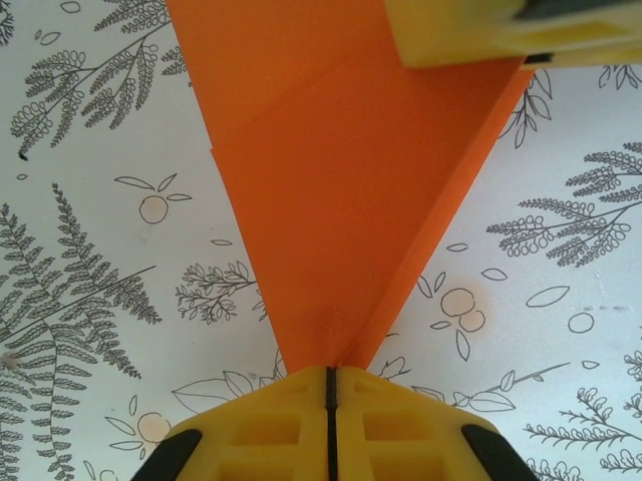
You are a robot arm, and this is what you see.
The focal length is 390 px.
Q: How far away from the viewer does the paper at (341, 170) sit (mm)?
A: 93 mm
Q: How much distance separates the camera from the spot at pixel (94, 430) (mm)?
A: 121 mm
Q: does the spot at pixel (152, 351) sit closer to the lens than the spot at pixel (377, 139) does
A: no
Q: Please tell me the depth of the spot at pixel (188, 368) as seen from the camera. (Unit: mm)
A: 115 mm
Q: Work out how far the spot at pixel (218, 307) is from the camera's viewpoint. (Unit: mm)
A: 111 mm
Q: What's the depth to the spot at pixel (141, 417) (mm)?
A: 119 mm
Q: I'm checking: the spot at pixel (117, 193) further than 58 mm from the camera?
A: yes
